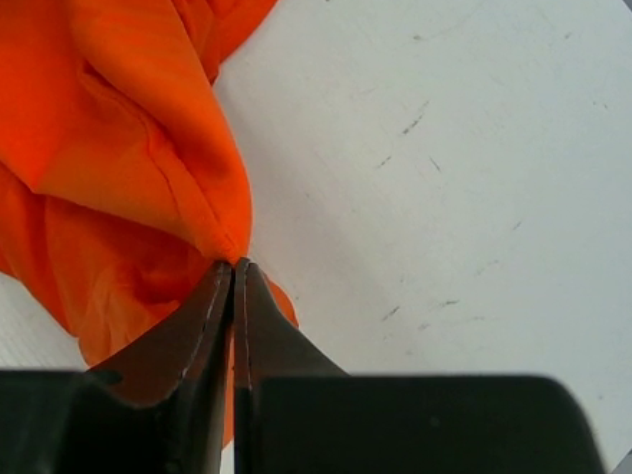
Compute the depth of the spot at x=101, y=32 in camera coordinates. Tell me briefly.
Close to 25.3 cm.

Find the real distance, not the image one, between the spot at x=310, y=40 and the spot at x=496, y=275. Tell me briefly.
Roughly 21.1 cm in a straight line.

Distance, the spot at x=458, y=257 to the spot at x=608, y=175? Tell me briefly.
About 14.6 cm apart.

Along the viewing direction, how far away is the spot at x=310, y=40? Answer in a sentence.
The depth is 39.4 cm.

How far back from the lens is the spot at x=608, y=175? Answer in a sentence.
It's 45.2 cm away.

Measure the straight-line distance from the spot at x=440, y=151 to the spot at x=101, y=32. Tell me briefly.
~25.0 cm

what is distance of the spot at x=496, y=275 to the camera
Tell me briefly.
About 41.3 cm.

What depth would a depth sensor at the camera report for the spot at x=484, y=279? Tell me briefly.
Around 40.9 cm.

